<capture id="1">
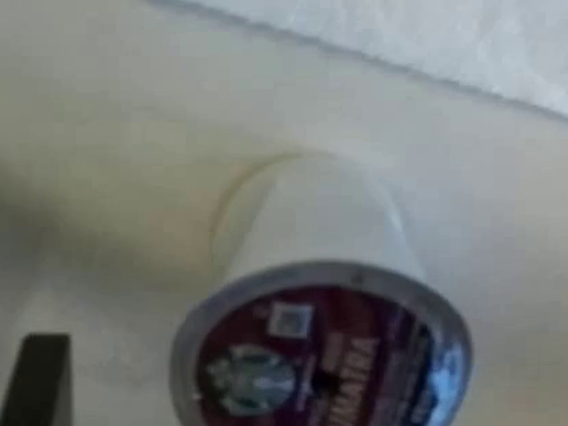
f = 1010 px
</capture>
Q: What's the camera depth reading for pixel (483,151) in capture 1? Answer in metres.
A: 0.194 m
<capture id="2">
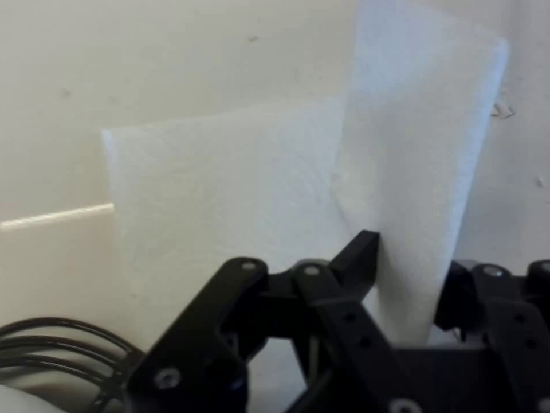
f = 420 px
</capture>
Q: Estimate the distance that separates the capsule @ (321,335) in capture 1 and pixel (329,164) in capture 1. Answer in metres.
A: 0.039 m
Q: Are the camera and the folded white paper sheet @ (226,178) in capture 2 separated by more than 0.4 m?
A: No
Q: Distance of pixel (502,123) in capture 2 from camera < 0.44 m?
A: Yes
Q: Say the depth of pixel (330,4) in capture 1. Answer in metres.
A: 0.177 m
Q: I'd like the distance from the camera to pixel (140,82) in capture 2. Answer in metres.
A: 0.224 m
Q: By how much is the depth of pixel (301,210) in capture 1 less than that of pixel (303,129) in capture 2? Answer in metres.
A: 0.045 m
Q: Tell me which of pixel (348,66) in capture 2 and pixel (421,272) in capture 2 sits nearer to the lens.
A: Pixel (421,272) in capture 2
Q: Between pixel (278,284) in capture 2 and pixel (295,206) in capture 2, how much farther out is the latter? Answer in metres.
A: 0.099 m
